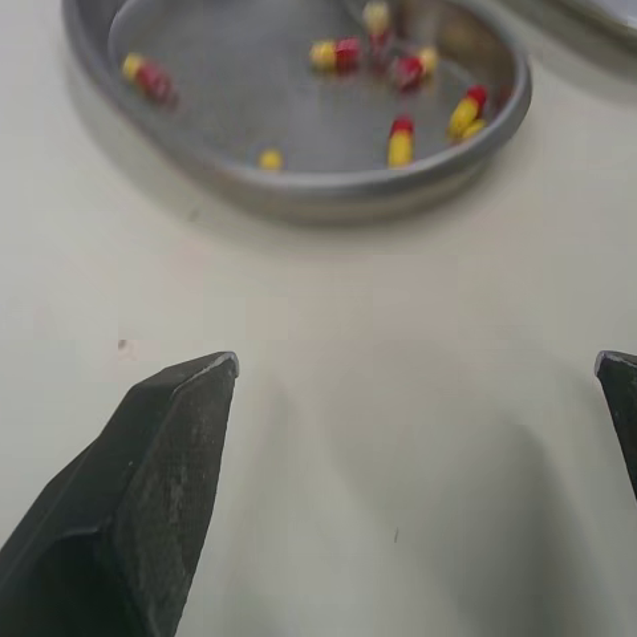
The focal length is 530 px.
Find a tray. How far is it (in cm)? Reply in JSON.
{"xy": [254, 98], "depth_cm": 16.8}
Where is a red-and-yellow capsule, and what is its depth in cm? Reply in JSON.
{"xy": [471, 105], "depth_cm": 16.1}
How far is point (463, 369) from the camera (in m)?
0.124
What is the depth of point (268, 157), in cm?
15.3
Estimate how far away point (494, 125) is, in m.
0.141
